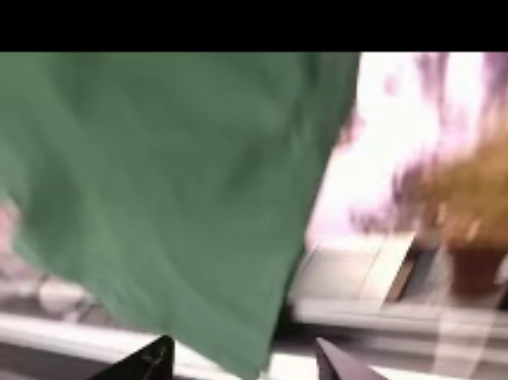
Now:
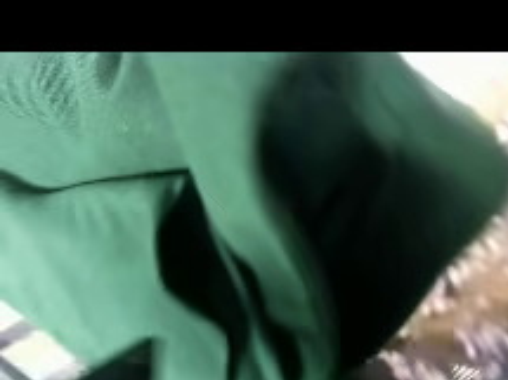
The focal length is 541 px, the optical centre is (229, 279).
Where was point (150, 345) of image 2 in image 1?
on the gripper
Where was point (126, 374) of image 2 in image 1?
on the gripper
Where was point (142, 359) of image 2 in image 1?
on the gripper
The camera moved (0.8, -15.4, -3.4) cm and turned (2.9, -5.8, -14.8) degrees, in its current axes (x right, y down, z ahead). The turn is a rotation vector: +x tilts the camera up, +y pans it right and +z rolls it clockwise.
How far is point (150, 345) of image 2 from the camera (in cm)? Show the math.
Same point in image 1: it moves with the camera, so can't triangulate
Estimated depth ≈ 15.6 cm
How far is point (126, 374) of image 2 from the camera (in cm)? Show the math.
Same point in image 1: it moves with the camera, so can't triangulate
Estimated depth ≈ 13.3 cm
